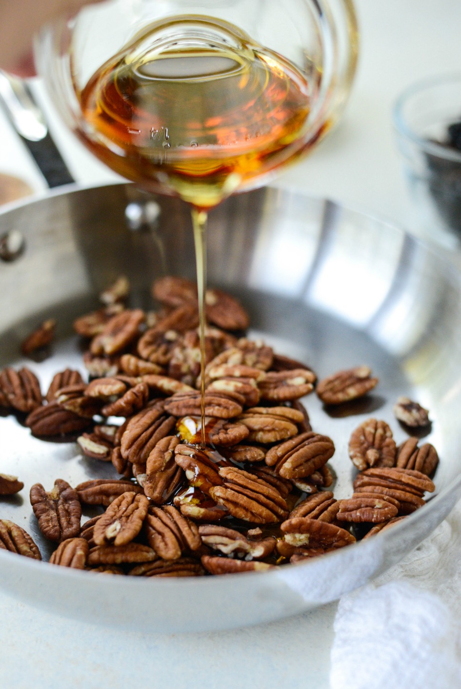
what depth is the pecan half near (194, 405) at
(Unit: m) Answer: 0.395 meters.
Does the point at (4, 571) lie beyond 0.6 meters of the camera? Yes or no? Answer: No.
What's the distance from my viewpoint to the point at (137, 271)? (Unit: m) Answer: 0.485 meters.
distance from the point at (4, 571) to the pecan half near (194, 405)? (Unit: m) Answer: 0.114 meters.
Need depth of the point at (288, 266) from the camera. (Unit: m) Answer: 0.482 meters.
